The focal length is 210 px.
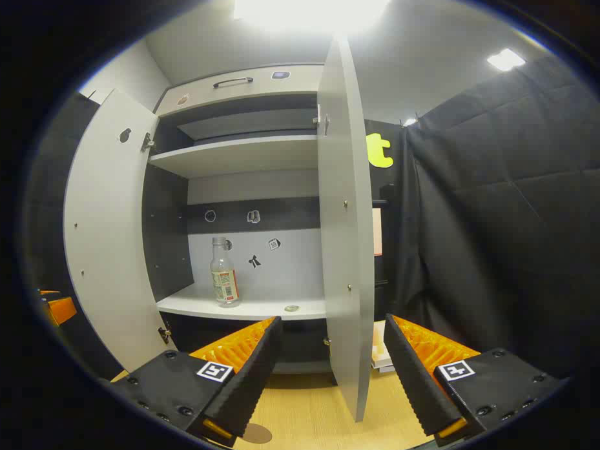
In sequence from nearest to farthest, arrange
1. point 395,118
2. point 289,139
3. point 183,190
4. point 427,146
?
point 289,139
point 183,190
point 427,146
point 395,118

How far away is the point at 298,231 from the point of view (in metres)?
0.825

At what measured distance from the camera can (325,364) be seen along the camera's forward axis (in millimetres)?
566

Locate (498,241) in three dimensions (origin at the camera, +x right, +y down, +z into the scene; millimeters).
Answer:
(766, 68, 518)

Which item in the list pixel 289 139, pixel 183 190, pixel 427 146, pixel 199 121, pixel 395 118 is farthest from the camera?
pixel 395 118

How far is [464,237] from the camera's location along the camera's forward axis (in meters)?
0.707

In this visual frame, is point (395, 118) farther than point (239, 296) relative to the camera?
Yes

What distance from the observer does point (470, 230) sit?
0.672 metres

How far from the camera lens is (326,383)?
1.567 ft

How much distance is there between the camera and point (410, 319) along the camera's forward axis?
37.19 inches

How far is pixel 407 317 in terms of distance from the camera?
957 millimetres

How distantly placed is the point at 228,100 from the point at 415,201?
3.568 ft

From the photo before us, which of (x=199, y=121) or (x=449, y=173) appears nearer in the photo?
(x=199, y=121)

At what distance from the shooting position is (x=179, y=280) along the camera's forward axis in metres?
0.643

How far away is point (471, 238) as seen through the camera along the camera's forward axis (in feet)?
2.192

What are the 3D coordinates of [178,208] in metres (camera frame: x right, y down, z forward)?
(-0.468, -0.072, 0.684)

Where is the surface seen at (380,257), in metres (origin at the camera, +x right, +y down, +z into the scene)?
(0.411, 0.190, 0.986)

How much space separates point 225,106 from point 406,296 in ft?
4.222

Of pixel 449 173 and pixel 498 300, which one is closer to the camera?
pixel 498 300

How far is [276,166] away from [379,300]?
89.0 centimetres

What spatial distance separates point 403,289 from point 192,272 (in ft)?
3.489

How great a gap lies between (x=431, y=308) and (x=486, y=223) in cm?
61.4

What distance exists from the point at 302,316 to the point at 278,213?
477 mm
